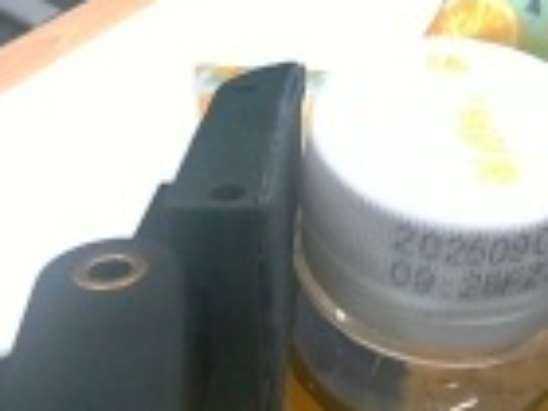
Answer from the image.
Which is nearer to the camera, would you say: the spot at (52,115) or the spot at (142,9)? the spot at (52,115)
Which is nearer to the camera, would you say: the spot at (546,154) or the spot at (80,373)? the spot at (80,373)
Which is nearer to the camera, would you say: the spot at (9,303) or the spot at (307,56)? the spot at (9,303)
Estimate depth: the spot at (9,88). 48.5 centimetres
